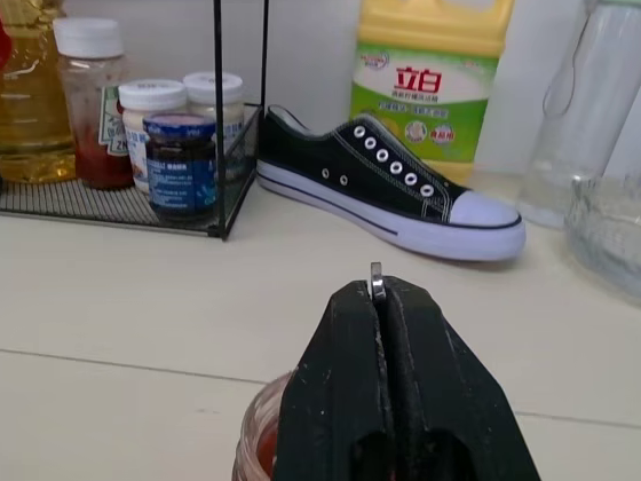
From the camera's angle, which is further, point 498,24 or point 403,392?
point 498,24

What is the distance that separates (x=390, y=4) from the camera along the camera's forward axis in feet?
1.414

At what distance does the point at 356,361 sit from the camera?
68 mm

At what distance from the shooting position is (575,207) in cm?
36.9

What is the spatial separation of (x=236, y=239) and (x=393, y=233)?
0.133 m

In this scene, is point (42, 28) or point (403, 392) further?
point (42, 28)

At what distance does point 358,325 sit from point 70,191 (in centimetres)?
43.4

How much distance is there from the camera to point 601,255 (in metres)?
0.350

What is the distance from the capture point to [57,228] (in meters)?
0.369

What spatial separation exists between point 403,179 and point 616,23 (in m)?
0.218

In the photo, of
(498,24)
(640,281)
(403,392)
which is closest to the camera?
(403,392)

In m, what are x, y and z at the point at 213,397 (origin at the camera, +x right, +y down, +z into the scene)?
(-0.056, 0.083, 0.234)

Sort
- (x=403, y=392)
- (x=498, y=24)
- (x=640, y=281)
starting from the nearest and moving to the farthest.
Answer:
(x=403, y=392) → (x=640, y=281) → (x=498, y=24)

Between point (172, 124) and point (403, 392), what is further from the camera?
point (172, 124)

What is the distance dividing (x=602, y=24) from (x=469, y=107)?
0.125 meters

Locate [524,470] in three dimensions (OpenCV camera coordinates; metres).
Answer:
(0.026, 0.029, 0.055)

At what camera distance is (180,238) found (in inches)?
14.63

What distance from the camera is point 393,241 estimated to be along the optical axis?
1.265 ft

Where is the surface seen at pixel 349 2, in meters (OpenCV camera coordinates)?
(0.033, -0.268, 0.508)

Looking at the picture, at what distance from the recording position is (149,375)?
24.4 centimetres

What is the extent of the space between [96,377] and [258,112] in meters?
0.326

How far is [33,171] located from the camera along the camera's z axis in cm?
42.7

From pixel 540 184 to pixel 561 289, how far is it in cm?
14.0
